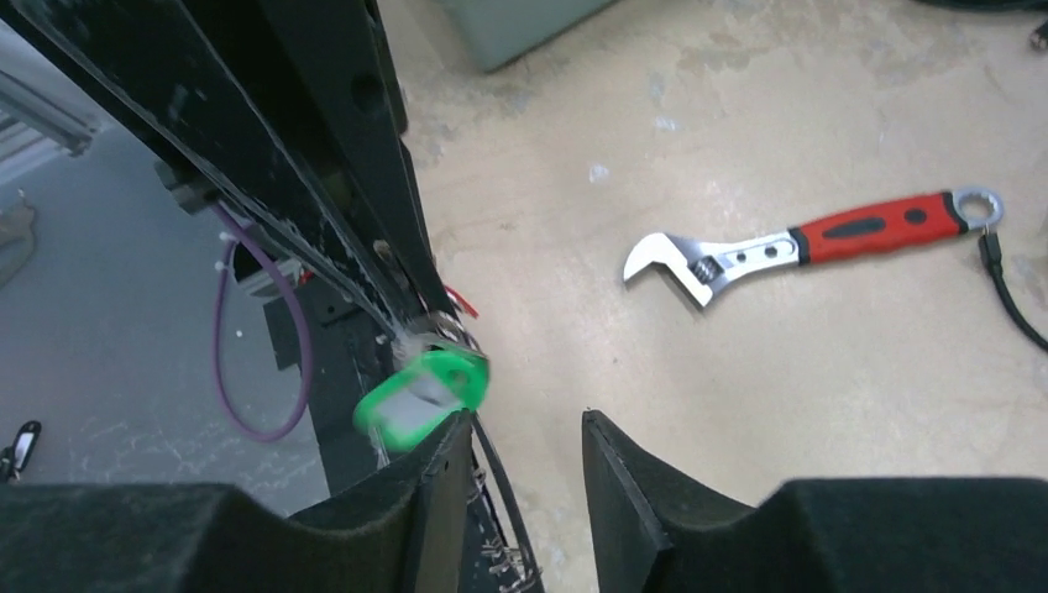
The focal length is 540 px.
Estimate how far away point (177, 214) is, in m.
0.53
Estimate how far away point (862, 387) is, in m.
0.35
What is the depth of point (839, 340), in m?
0.36
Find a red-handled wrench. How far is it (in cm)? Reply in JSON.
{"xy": [883, 227], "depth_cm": 36.4}
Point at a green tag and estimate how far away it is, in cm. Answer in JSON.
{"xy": [438, 388], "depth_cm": 14.6}
